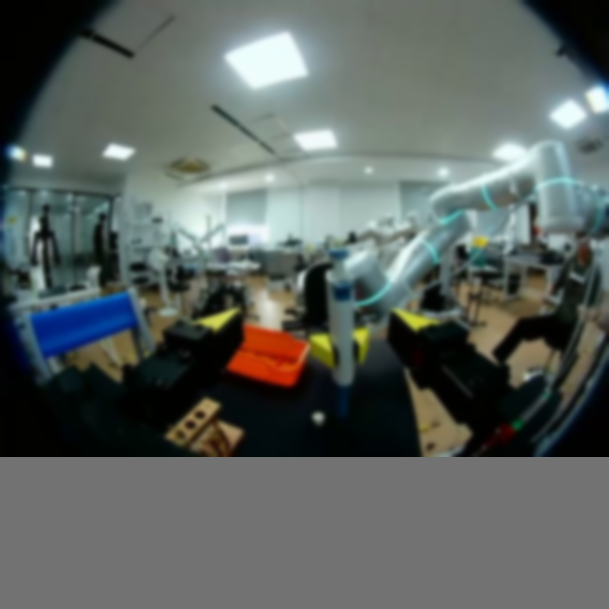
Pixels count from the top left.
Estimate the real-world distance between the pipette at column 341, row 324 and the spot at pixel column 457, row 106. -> 2.75 meters
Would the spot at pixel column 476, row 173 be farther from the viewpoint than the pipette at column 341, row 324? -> Yes
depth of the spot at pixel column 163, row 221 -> 3.87 meters
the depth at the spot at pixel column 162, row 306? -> 2.50 meters
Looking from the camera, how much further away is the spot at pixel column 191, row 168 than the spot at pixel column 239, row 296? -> 0.74 meters
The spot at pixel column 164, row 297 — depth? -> 2.69 meters
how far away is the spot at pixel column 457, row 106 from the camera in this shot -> 1.57 meters
